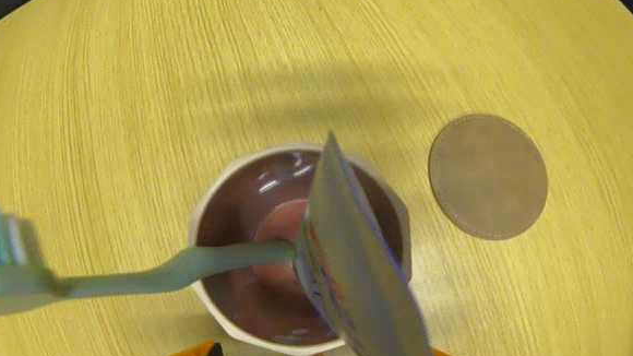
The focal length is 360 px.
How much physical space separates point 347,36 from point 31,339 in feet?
1.48

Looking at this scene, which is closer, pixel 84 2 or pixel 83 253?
pixel 83 253

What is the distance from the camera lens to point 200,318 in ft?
0.76

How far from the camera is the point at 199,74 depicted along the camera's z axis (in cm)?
29.4

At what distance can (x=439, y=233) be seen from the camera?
10.15 inches

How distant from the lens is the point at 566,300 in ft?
0.80

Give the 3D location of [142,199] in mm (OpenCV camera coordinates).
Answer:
(-140, 17, 257)

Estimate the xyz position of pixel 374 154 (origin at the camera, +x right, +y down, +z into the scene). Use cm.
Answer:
(4.6, -2.2, 27.3)

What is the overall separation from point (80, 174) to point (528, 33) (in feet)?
1.72

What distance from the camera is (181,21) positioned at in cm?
32.1

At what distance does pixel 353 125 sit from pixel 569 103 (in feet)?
0.87

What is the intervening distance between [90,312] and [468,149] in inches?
14.09

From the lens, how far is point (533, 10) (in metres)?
0.36

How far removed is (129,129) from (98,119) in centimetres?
4.2

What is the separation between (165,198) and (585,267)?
39.1 cm

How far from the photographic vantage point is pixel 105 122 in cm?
27.9

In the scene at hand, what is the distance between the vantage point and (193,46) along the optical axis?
1.009 ft

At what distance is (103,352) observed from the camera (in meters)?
0.22

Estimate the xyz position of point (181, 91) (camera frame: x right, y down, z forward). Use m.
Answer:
(-0.119, -0.090, 0.288)
